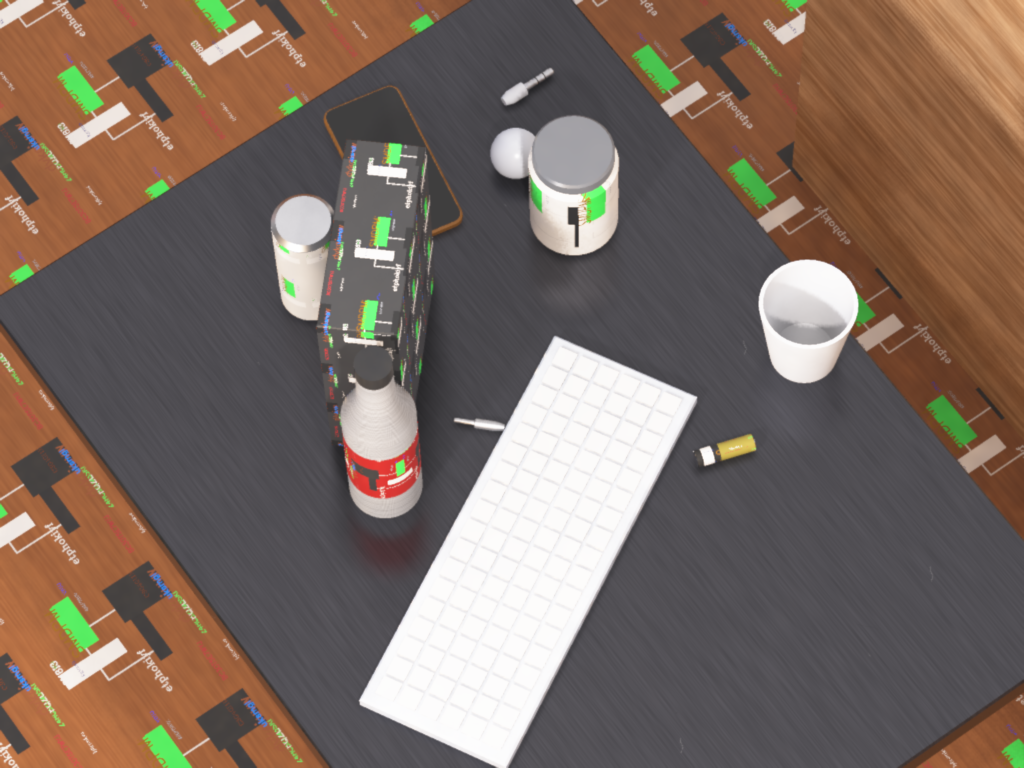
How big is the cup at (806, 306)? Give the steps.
True span ≈ 9.9 cm
Opposite edges: (778, 371), (826, 264)
Apparent span = √((826 − 778)² + (371 − 264)²) = 117 px
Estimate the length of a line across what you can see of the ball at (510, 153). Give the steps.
True span ≈ 4.1 cm
Opposite edges: (507, 176), (515, 128)
Apparent span = √((515 − 507)² + (176 − 128)²) = 49 px
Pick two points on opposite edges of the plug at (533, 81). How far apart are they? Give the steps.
True span ≈ 5.3 cm
Opposite edges: (503, 102), (552, 69)
Apparent span = √((552 − 503)² + (102 − 69)²) = 59 px
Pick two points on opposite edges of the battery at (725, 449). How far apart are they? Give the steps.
True span ≈ 5.2 cm
Opposite edges: (694, 459), (754, 441)
Apparent span = √((754 − 694)² + (459 − 441)²) = 63 px
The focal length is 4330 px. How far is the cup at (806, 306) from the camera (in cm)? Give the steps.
Distance = focal length × true span ÷ apparent span = 4330 × 9.9 ÷ 117 = 366.4 cm
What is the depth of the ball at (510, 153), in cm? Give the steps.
Distance = focal length × true span ÷ apparent span = 4330 × 4.1 ÷ 49 = 362.3 cm
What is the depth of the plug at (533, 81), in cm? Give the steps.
Distance = focal length × true span ÷ apparent span = 4330 × 5.3 ÷ 59 = 389.0 cm
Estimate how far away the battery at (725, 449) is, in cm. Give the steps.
Distance = focal length × true span ÷ apparent span = 4330 × 5.2 ÷ 63 = 357.4 cm
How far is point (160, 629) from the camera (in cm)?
431.2
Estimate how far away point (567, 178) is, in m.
3.527
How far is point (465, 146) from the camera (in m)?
3.679
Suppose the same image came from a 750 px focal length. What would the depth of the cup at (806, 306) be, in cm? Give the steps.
Distance = focal length × true span ÷ apparent span = 750 × 9.9 ÷ 117 = 63.5 cm
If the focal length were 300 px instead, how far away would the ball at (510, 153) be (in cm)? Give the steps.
Distance = focal length × true span ÷ apparent span = 300 × 4.1 ÷ 49 = 25.1 cm
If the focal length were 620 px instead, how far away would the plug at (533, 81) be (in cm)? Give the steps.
Distance = focal length × true span ÷ apparent span = 620 × 5.3 ÷ 59 = 55.7 cm
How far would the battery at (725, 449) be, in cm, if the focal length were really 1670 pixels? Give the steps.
Distance = focal length × true span ÷ apparent span = 1670 × 5.2 ÷ 63 = 137.8 cm
